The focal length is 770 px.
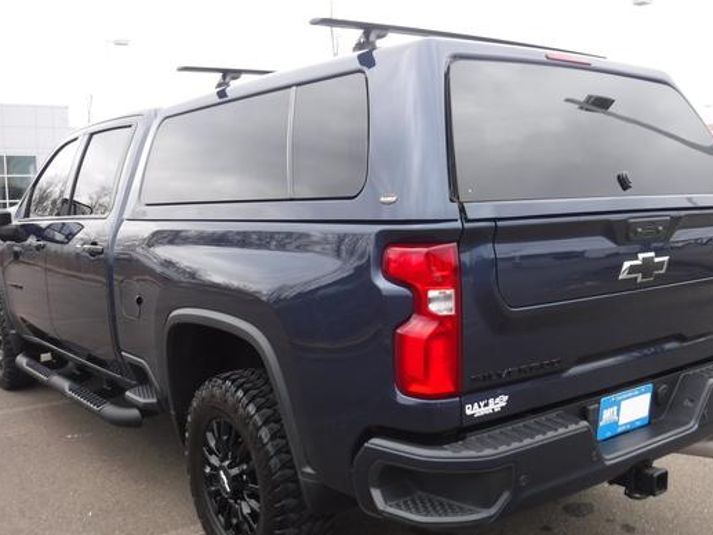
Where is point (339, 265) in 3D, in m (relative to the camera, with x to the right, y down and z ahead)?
(-0.05, -0.01, 2.46)

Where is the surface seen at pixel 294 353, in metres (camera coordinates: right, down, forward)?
(-0.21, 0.29, 2.61)

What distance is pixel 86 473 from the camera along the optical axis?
13.8 ft

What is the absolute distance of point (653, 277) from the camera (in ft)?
9.10

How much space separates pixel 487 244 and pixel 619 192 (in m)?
0.72

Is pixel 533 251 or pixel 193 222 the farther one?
pixel 193 222

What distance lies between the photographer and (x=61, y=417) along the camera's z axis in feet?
17.2

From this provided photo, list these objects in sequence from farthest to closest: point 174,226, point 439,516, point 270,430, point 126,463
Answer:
point 126,463 > point 174,226 > point 270,430 > point 439,516

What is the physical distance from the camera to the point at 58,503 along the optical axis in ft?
12.5

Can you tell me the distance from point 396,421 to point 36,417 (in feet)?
12.3

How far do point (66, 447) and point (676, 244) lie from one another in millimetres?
3633

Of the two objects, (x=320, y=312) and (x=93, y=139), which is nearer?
(x=320, y=312)

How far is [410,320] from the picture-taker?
7.57ft

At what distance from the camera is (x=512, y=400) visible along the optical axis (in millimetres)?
2443

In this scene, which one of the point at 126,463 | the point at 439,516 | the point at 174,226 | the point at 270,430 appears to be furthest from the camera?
the point at 126,463

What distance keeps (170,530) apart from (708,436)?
2.36 metres

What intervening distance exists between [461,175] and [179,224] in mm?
1462

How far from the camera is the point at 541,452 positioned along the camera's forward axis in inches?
93.0

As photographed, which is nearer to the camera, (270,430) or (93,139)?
(270,430)

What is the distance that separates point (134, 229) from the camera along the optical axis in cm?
368

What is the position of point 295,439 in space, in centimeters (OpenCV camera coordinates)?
(-21, 60, 267)

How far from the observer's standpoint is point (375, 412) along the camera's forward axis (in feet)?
7.86

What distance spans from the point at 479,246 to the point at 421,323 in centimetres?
30
